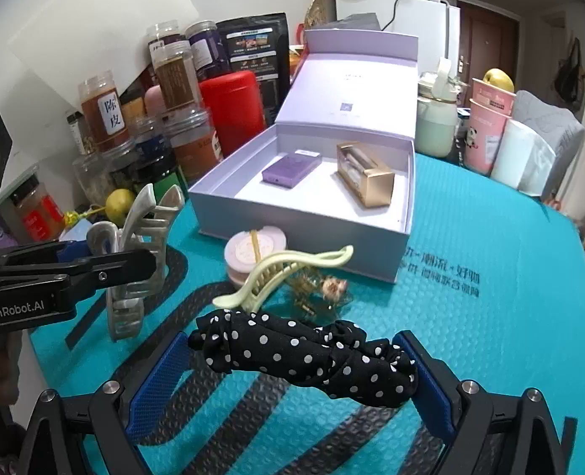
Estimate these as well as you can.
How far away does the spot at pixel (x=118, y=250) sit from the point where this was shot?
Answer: 0.143 m
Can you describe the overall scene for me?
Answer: A table with a teal cover holds an open box and several small accessories, with jars and packets crowded on the left. Black robotic grippers reach in from the left and the bottom. More containers and a doorway can be seen in the background.
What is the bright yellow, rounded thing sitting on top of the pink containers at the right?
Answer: It looks like a yellow fruit, possibly a lemon.
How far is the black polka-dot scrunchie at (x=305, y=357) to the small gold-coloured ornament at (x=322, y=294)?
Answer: 0.100 m
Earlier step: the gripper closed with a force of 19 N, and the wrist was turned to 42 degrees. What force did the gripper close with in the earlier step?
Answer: 19 N
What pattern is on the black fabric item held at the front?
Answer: White polka dots
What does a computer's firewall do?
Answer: Filters network traffic
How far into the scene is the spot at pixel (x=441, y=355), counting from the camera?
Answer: 0.164 m
